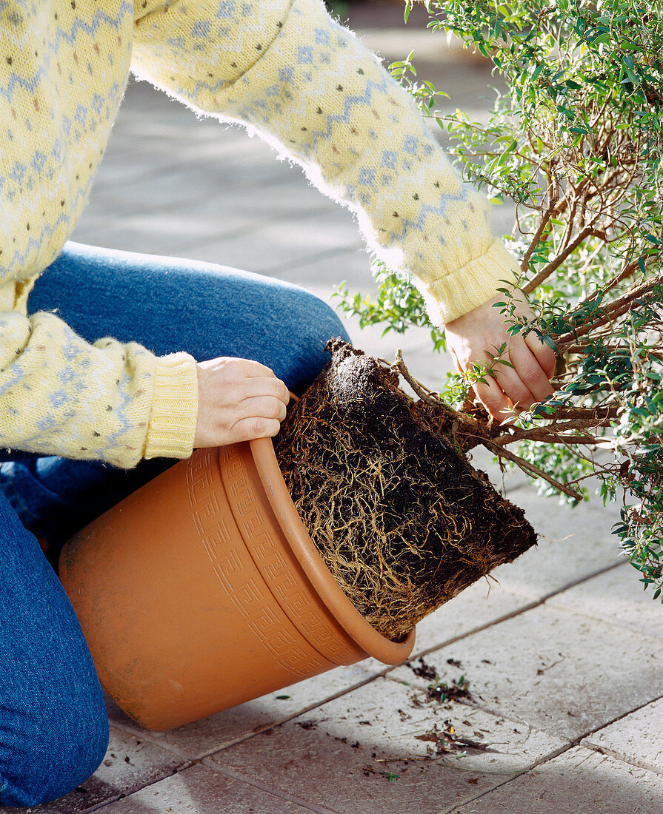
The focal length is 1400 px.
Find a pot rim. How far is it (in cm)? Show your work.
Pixel: (318, 563)
Edge pixels: (249, 441), (386, 662)
Size in pixels = sqrt((386 - 249)**2 + (662 - 441)**2) = 260 px
Real size ~ 23.6 cm
Distance from the camera = focal length * real size / size in pixels = 1400 * 23.6 / 260 = 127.1 cm
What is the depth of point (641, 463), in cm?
120.8
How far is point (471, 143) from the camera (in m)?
1.449
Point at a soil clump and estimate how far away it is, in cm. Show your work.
Pixel: (390, 496)
Edge pixels: (316, 381), (455, 593)
Size in pixels = sqrt((455 - 316)**2 + (593 - 381)**2) = 254 px
Real size ~ 23.2 cm
Distance from the camera = focal length * real size / size in pixels = 1400 * 23.2 / 254 = 127.9 cm
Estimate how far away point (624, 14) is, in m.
1.236
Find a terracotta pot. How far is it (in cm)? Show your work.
Pixel: (210, 593)
Edge pixels: (60, 570), (412, 632)
Size in pixels = sqrt((412 - 60)**2 + (632 - 570)**2) = 357 px
Real size ~ 33.7 cm
Distance from the camera = focal length * real size / size in pixels = 1400 * 33.7 / 357 = 132.2 cm
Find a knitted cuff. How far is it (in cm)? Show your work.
Pixel: (172, 408)
Edge pixels: (167, 456), (179, 353)
Size in pixels = sqrt((179 - 167)**2 + (456 - 353)**2) = 104 px
Real size ~ 9.3 cm
Distance from the camera = focal length * real size / size in pixels = 1400 * 9.3 / 104 = 125.2 cm
